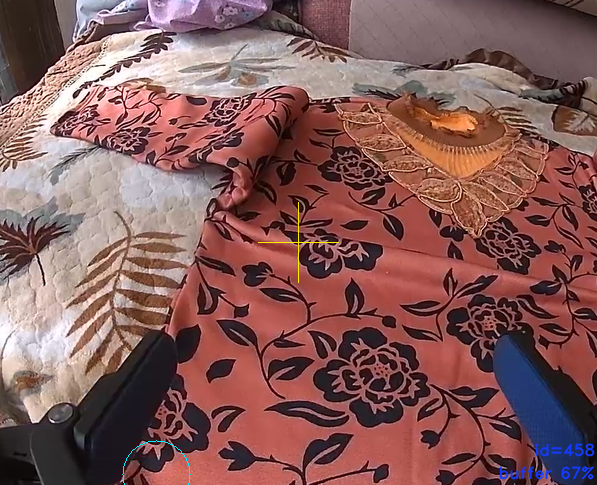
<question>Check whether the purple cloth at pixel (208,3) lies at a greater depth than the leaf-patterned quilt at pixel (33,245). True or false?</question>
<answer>true</answer>
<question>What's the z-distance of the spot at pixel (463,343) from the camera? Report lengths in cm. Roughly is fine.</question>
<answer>approximately 24 centimeters</answer>
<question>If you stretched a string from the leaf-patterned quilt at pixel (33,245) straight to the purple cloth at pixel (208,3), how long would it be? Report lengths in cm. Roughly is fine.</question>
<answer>approximately 48 centimeters</answer>
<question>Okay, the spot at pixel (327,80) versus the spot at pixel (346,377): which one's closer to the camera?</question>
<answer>the spot at pixel (346,377)</answer>
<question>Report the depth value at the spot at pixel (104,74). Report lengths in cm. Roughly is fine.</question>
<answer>approximately 55 centimeters</answer>
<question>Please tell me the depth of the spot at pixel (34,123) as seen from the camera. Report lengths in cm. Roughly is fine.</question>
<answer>approximately 46 centimeters</answer>
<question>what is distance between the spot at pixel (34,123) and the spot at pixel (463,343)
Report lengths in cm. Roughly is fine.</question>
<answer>approximately 64 centimeters</answer>
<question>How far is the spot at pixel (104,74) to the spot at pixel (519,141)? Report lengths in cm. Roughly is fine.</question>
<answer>approximately 68 centimeters</answer>
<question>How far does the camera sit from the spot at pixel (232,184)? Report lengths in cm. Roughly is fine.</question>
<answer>approximately 34 centimeters</answer>
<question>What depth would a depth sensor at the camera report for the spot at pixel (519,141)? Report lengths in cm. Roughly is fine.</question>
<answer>approximately 42 centimeters</answer>
